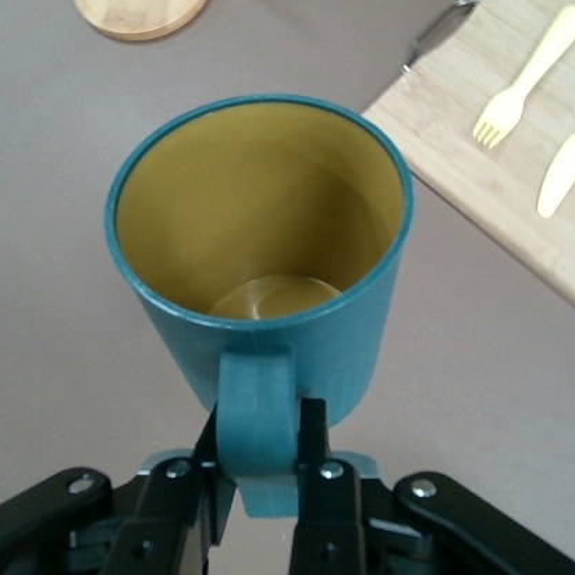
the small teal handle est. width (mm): 18
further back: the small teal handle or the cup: cup
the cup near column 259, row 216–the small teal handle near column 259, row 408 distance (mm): 94
